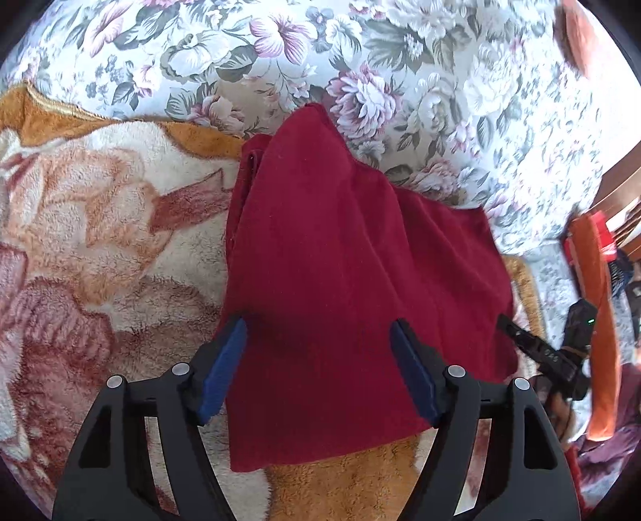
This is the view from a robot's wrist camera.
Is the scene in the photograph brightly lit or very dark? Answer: Brightly lit
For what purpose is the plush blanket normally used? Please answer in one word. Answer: Warmth
Which would the camera see as farther away: the spot at (345, 281) or the spot at pixel (356, 395)? Answer in JSON. Answer: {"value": "spot at (345, 281)"}
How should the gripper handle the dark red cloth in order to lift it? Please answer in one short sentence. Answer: It should pinch a fold of the cloth gently and lift it slowly.
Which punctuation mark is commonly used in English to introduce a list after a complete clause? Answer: A colon
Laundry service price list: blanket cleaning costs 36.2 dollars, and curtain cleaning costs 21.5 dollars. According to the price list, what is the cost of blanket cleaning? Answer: 36.2 dollars
